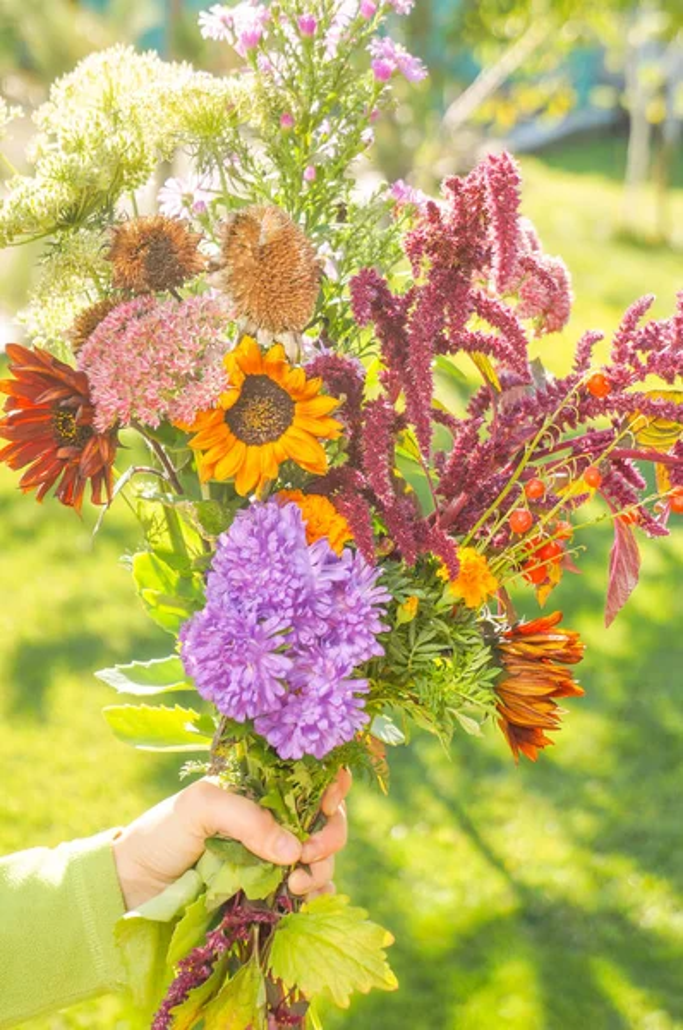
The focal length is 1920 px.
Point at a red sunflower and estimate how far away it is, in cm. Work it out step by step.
Pixel: (536, 682)
Opposite edges: (517, 761), (548, 615)
Span in the image = √((548 - 517)² + (761 - 615)²) = 149 px
Real span ≈ 6.9 cm
Depth = focal length × real span / span in the image = 1920 × 6.9 / 149 = 88.9 cm
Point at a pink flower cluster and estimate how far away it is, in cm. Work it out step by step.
Pixel: (157, 361)
Opposite edges: (91, 393), (229, 323)
Span in the image = √((229 - 91)² + (393 - 323)²) = 155 px
Real span ≈ 6.5 cm
Depth = focal length × real span / span in the image = 1920 × 6.5 / 155 = 80.5 cm
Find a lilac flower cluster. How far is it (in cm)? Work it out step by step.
Pixel: (287, 632)
Opposite edges: (266, 505), (304, 752)
Span in the image = √((304 - 266)² + (752 - 505)²) = 250 px
Real span ≈ 10.8 cm
Depth = focal length × real span / span in the image = 1920 × 10.8 / 250 = 82.9 cm
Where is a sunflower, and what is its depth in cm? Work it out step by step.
Pixel: (263, 421)
Opposite edges: (205, 481), (304, 373)
Span in the image = √((304 - 205)² + (481 - 373)²) = 147 px
Real span ≈ 6.3 cm
Depth = focal length × real span / span in the image = 1920 × 6.3 / 147 = 82.3 cm
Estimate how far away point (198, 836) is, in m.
0.92
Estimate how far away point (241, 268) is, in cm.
82.1
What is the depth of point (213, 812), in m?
0.90
